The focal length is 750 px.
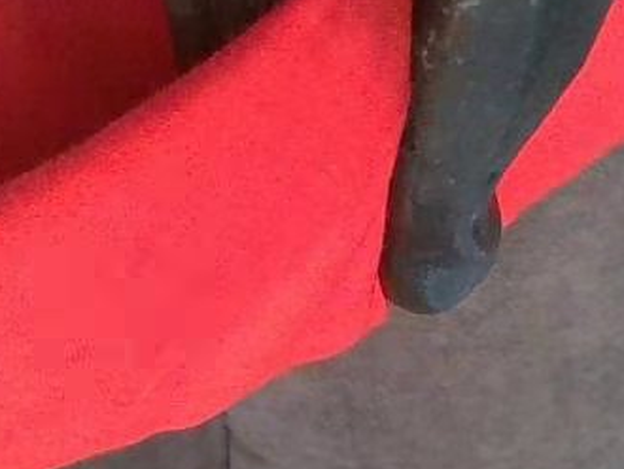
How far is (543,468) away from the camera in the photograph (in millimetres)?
347

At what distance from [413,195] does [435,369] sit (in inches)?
10.27

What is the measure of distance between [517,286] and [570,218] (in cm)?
3.3

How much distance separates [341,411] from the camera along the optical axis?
0.35 m

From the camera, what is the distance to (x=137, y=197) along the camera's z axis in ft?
0.18

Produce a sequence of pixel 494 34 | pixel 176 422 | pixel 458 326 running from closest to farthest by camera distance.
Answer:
pixel 494 34 < pixel 176 422 < pixel 458 326

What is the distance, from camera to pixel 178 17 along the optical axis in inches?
2.47

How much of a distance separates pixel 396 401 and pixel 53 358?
284 mm

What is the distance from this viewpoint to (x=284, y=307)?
0.223 ft

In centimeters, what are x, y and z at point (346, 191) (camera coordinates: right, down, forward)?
(0.3, -0.3, 6.2)

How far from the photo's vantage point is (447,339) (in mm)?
304

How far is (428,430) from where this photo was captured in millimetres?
337

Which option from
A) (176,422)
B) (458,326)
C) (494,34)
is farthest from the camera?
(458,326)

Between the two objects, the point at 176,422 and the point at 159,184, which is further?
the point at 176,422

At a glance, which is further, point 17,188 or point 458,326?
point 458,326

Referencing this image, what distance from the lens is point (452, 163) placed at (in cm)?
6.1

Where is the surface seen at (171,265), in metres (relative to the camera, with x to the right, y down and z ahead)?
(-0.011, 0.003, 0.059)

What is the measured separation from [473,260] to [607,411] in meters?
0.28

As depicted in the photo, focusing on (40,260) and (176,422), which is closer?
(40,260)

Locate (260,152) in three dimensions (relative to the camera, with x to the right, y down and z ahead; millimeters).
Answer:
(-4, -6, 57)

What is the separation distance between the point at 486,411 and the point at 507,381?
20 mm

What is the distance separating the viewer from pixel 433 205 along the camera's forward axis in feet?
0.22
